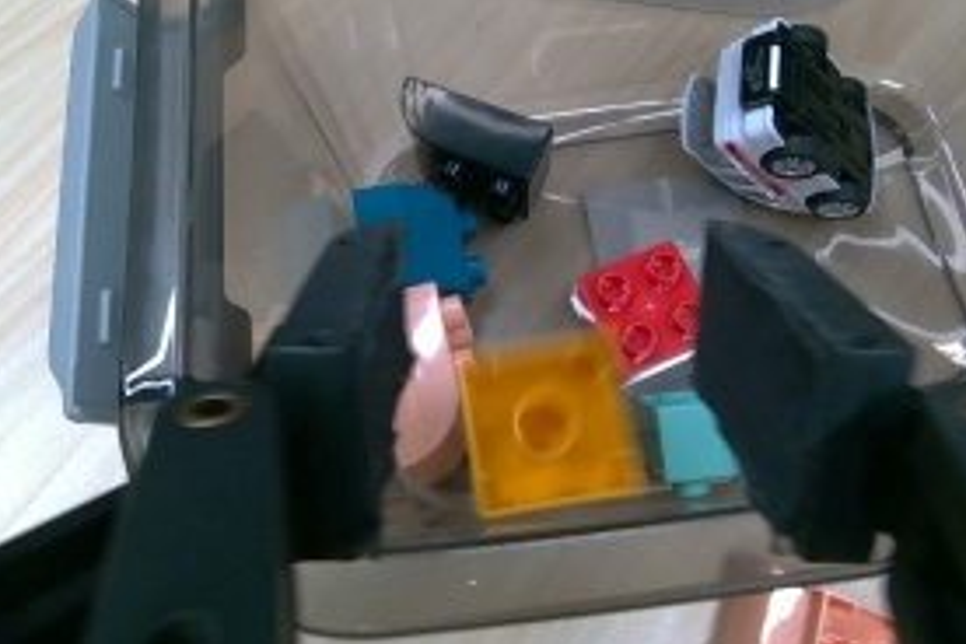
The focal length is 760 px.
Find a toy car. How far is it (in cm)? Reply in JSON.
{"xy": [785, 120], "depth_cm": 20.3}
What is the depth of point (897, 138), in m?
0.26
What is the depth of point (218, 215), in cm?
12.9
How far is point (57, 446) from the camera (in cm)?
23.3
